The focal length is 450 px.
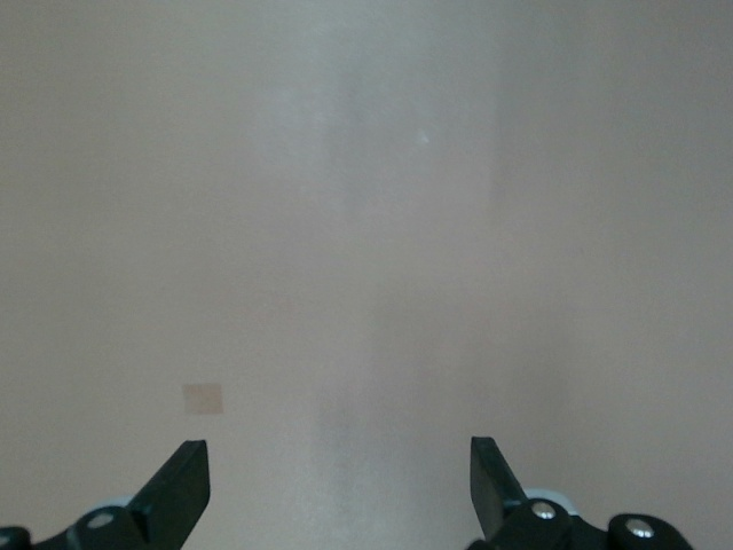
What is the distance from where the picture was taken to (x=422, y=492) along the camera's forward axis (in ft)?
1.061

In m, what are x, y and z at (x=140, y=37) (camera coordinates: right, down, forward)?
(-0.162, -0.171, 0.310)

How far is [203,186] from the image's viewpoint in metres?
0.316

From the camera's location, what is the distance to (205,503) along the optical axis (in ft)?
0.487

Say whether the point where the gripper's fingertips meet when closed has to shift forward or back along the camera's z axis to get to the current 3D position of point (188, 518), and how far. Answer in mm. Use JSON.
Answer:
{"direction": "back", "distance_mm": 31}

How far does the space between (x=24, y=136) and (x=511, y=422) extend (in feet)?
1.341

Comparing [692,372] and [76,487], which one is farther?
[76,487]

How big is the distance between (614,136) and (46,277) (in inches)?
16.46

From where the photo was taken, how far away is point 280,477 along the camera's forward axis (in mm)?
330

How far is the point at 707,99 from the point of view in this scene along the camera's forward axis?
288 mm

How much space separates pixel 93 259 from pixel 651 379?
40.9 cm

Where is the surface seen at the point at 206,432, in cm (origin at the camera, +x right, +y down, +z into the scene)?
(-12.2, 11.4, 33.1)

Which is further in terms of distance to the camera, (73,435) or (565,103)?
(73,435)

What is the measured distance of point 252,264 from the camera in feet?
1.044

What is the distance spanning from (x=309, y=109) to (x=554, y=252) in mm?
195

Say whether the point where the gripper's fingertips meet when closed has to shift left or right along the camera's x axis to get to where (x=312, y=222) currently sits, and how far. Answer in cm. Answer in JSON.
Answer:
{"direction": "left", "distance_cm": 3.0}

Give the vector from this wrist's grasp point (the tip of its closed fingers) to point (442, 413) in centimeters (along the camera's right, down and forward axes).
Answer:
(6.2, 3.3, 15.3)

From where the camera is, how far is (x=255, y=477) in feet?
1.086

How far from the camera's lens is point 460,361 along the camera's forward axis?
12.34 inches

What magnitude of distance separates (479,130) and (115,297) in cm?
28.8

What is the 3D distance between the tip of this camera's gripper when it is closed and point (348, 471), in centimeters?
18.0

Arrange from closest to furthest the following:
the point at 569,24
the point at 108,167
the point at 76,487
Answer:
1. the point at 569,24
2. the point at 108,167
3. the point at 76,487

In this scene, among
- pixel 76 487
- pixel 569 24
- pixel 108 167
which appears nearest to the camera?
pixel 569 24

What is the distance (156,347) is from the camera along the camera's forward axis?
328mm

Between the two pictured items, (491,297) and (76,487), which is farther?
(76,487)

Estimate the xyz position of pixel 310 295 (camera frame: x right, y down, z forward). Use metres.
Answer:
(-0.042, 0.011, 0.317)

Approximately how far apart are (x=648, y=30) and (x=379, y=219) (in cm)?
21.4
